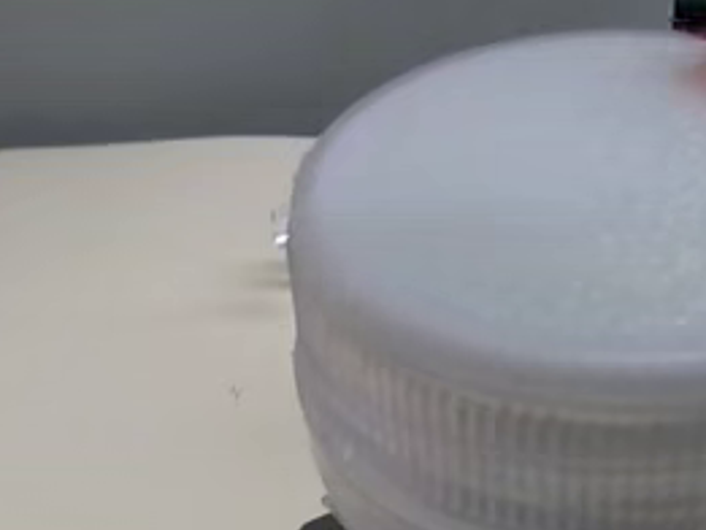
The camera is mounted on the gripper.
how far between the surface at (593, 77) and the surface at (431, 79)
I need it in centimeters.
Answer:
1.0 centimeters
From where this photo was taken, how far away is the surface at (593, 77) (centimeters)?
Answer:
6.8 centimeters
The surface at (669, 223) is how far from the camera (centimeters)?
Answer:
5.6 centimeters
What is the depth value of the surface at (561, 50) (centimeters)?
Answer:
7.0 centimeters
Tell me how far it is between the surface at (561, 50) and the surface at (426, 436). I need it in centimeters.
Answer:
3.0 centimeters
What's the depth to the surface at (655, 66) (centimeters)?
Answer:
6.8 centimeters
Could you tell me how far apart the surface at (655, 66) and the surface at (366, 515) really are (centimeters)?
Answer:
3.4 centimeters
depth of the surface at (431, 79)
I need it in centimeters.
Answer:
6.9 centimeters
